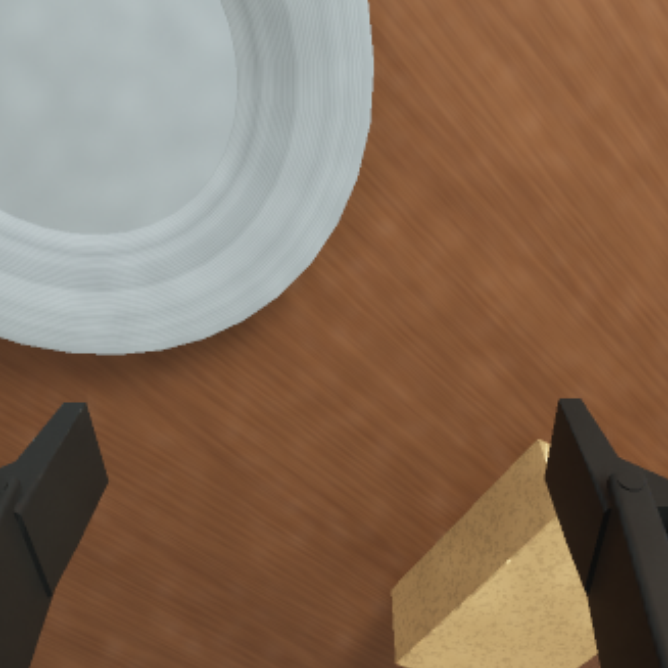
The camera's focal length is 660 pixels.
depth reading for the box at [497, 595] ... 0.298 meters
point-to-point distance the plate at [76, 60]–the box at [497, 595] ... 0.272 meters
estimated 3D distance, the point at [364, 74] to the point at [530, 391] ... 0.156 meters
nearest pick (the point at [460, 287], the point at [393, 3]) ... the point at [393, 3]
